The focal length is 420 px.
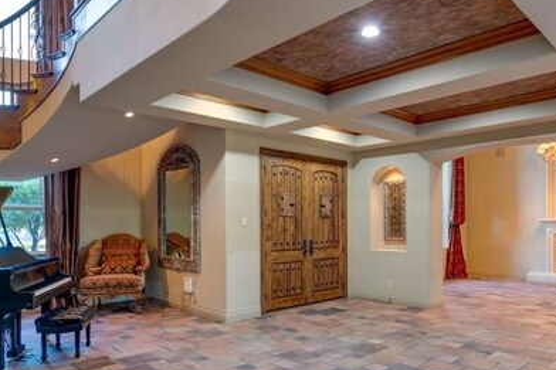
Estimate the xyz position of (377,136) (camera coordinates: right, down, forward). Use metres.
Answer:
(1.52, -0.72, 6.29)

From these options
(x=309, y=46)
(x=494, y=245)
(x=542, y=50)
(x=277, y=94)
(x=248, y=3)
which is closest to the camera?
(x=248, y=3)

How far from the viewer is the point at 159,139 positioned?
7.47 m

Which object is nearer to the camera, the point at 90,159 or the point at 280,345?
the point at 280,345

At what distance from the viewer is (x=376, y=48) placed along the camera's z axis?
3679 millimetres

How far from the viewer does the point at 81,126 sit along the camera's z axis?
15.8 ft

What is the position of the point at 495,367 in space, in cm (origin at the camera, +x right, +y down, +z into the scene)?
(204, 171, 366)

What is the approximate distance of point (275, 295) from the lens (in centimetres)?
631

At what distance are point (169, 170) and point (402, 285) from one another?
13.9 ft

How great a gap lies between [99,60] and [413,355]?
4006 mm

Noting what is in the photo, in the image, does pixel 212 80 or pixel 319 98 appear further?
pixel 319 98

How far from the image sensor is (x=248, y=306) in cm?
595

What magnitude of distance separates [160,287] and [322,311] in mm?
2787

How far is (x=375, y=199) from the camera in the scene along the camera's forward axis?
24.1 feet

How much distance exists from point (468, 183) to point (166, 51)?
9456 millimetres

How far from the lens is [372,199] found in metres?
7.27

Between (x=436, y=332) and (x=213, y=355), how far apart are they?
267 cm

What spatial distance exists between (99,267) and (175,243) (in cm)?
124

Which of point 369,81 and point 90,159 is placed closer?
point 369,81

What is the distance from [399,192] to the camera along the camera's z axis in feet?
23.3

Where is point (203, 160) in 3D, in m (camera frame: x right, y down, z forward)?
(-1.06, -0.34, 6.30)

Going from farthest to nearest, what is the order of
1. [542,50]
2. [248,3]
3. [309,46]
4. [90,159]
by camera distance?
[90,159] > [309,46] > [542,50] > [248,3]

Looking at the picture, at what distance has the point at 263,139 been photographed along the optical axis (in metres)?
6.36
